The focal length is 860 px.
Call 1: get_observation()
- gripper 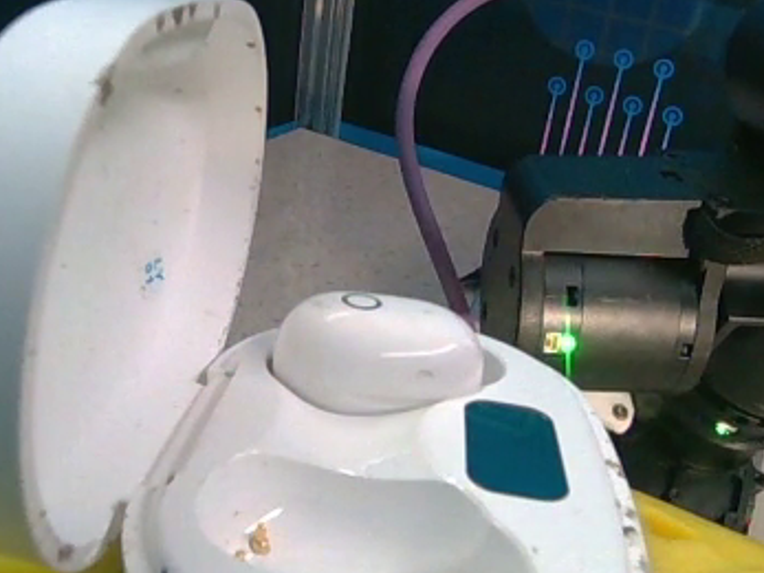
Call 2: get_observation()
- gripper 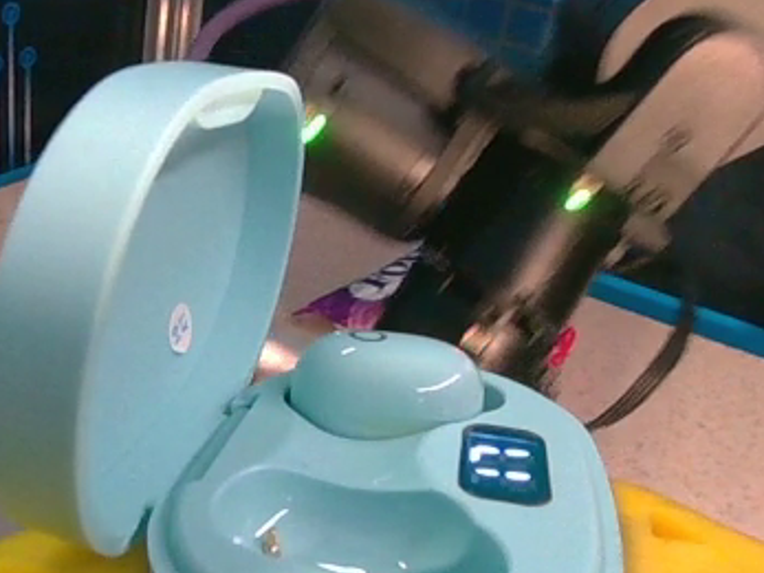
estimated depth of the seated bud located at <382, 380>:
0.08 m
